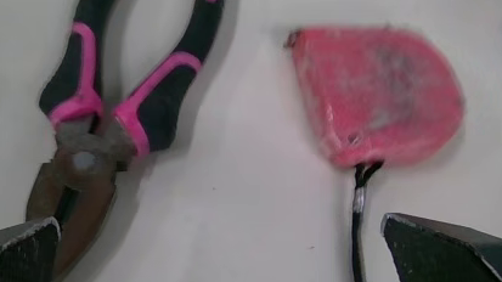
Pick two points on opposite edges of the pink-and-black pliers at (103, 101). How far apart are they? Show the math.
Real size ≈ 4.6 cm
Edges: (50, 80), (175, 131)
Size in the image = sqrt((175 - 50)^2 + (131 - 80)^2) = 135 px
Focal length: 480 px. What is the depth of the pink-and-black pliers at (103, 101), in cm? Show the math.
Distance = focal length * real size / size in the image = 480 * 4.6 / 135 = 16.4 cm
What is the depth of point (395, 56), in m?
0.176
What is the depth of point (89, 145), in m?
0.152
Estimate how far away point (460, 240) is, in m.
0.076
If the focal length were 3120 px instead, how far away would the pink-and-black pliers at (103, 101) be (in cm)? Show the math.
Distance = focal length * real size / size in the image = 3120 * 4.6 / 135 = 106.3 cm
